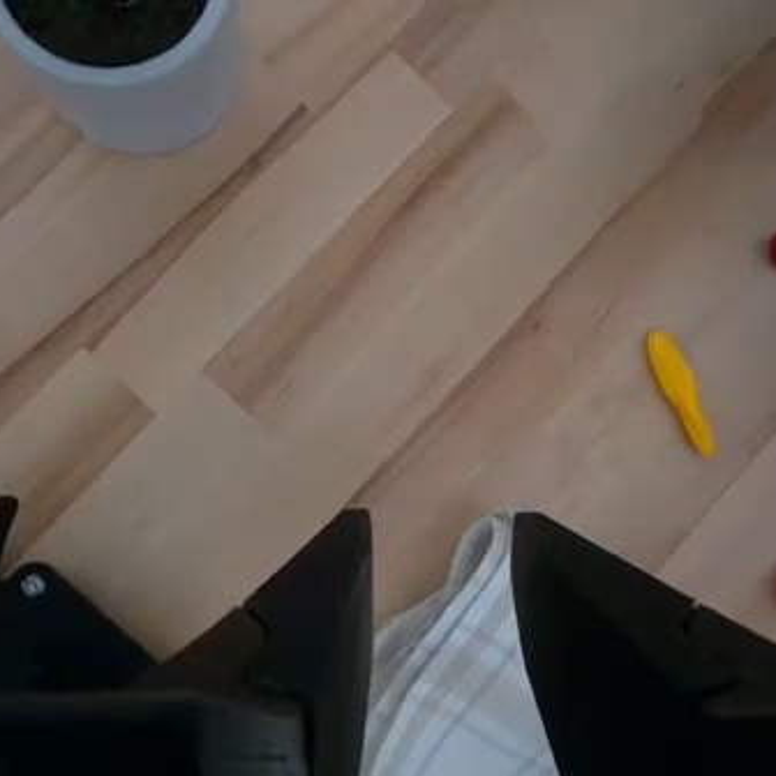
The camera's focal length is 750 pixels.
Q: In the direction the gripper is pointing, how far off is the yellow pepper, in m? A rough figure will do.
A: Roughly 0.27 m.
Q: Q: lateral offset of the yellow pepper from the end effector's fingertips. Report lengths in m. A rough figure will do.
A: Right by 0.14 m.
